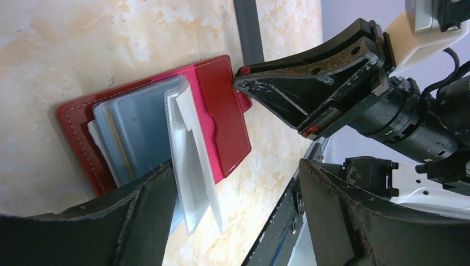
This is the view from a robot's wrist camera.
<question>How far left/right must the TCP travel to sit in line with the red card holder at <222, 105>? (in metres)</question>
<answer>0.015 m left</answer>
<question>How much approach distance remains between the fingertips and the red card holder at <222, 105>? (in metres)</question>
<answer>0.076 m</answer>
